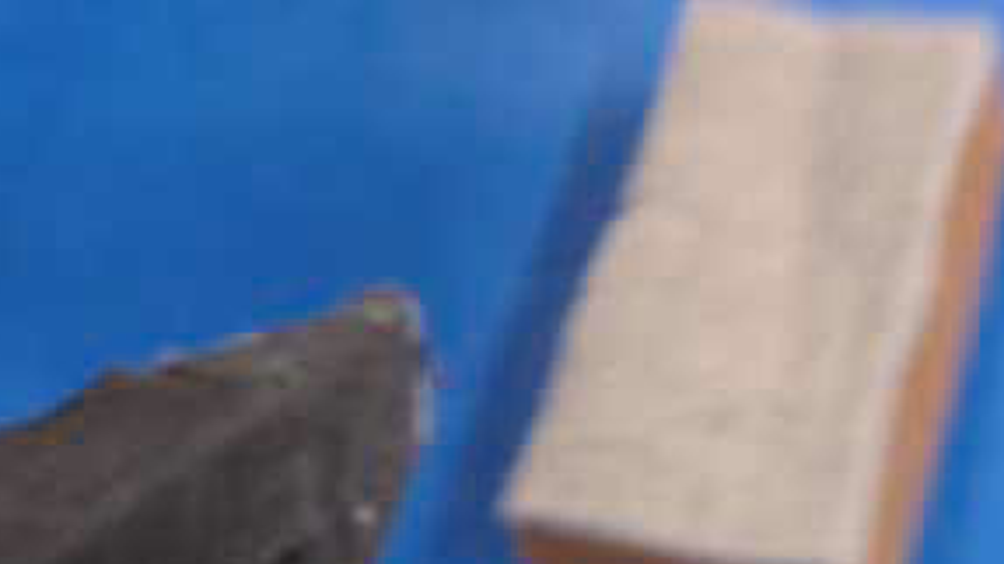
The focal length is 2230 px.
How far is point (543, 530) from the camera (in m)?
0.34
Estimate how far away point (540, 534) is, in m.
0.34
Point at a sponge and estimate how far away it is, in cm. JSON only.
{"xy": [760, 313], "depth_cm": 35.5}
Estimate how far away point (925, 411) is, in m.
0.36
